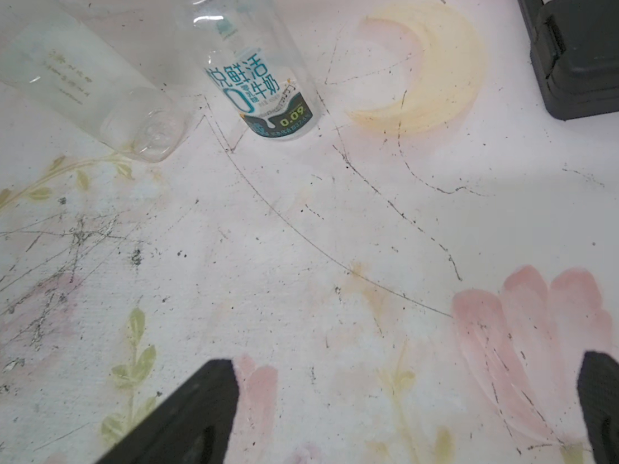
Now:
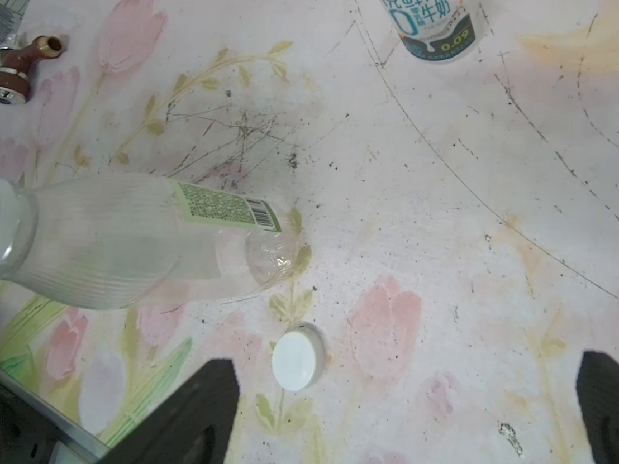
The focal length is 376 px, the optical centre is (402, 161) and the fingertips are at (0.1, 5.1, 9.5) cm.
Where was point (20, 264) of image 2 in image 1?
out of view
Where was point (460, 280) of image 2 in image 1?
[314, 338]
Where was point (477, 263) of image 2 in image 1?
[329, 318]
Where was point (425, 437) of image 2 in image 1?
out of view
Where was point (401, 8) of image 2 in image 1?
[232, 86]
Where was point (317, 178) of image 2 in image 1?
[164, 270]
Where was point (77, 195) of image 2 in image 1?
out of view
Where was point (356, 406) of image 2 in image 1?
out of view
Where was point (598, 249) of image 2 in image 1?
[429, 277]
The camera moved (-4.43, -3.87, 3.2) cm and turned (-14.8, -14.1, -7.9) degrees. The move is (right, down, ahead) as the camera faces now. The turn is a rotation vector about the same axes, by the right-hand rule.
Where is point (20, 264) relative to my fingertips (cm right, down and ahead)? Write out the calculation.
In image 1: out of view, so can't triangulate
Estimated depth ≈ 15.1 cm
Right of the camera ≈ -15.4 cm
Down from the camera ≈ 3.9 cm
From the fingertips = (right, down, depth) - fingertips = (-15.4, 3.9, 15.1) - (0.1, 5.1, 9.5) = (-15.5, -1.2, 5.6) cm
Is that point where the fingertips would close? no
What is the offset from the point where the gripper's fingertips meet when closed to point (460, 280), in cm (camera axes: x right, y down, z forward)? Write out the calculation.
In image 1: (314, 338)
Lens distortion: small
Corrected for the turn = (314, 338) rotated by (14.8, 14.1, 7.9) degrees = (397, 221)
Disparity in x = 397 - 460 = -63 px
Pixels from centre = 397 - 402 = -5 px
Depth = (focal length · move right - pixels from centre · move ahead) / disparity = (376 · (-4.43) - (-5) · 3.2) / (-63) = (-1665.68 - (-16)) / (-63) = -1649.68 / (-63) = 26.2 cm
Right of the camera ≈ 4.0 cm
Down from the camera ≈ 7.7 cm
From the fingertips = (right, down, depth) - fingertips = (4.0, 7.7, 26.2) - (0.1, 5.1, 9.5) = (3.9, 2.6, 16.7) cm
Is that point where the fingertips would close? no
